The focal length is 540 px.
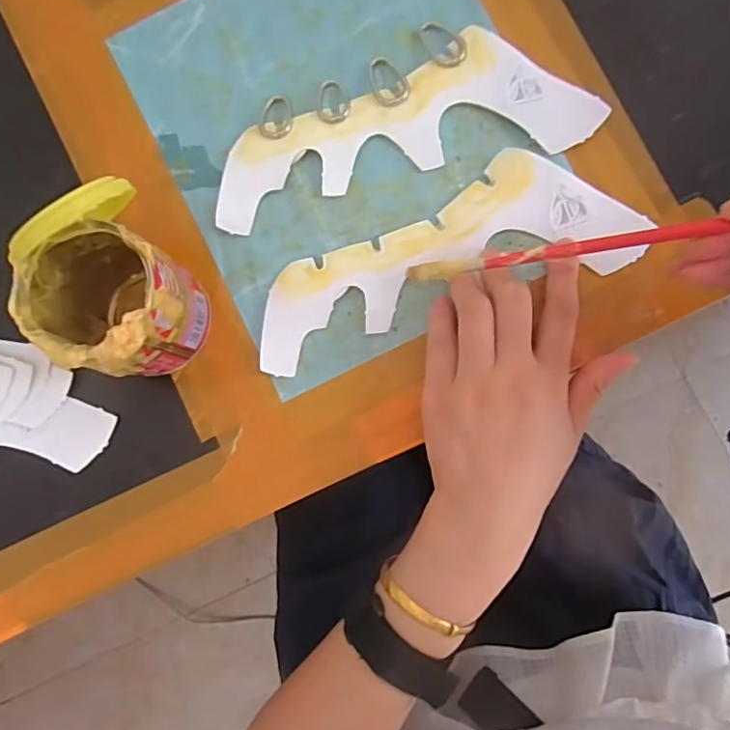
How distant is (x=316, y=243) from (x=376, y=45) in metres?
0.122

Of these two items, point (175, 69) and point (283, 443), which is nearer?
point (283, 443)

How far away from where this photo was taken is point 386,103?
316 millimetres

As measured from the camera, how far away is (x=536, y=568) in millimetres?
432

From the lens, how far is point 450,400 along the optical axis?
27.0 cm

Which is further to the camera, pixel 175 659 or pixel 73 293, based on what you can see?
pixel 175 659

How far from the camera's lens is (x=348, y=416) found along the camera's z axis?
301 mm

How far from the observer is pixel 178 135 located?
0.331m

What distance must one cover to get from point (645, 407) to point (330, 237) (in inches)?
33.56

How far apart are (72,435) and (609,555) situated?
40.5 centimetres

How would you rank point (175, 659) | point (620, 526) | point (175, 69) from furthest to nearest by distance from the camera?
point (175, 659), point (620, 526), point (175, 69)

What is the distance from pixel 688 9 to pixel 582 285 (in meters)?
0.176

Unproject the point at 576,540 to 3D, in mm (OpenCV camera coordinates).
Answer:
(178, 147, 444)

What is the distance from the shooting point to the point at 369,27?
0.324m

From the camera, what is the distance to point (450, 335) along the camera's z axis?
10.85 inches

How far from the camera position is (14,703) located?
101.0cm

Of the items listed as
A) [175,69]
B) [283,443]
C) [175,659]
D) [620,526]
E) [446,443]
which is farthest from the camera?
[175,659]

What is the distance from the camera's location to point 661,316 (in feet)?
0.957

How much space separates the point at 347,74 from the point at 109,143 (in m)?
0.147

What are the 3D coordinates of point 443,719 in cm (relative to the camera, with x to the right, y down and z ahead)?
(5.5, 24.3, 36.4)

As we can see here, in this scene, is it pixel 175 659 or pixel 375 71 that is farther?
pixel 175 659

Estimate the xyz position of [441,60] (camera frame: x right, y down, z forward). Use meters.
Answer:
(0.045, -0.175, 0.317)

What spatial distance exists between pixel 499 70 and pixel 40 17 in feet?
0.919
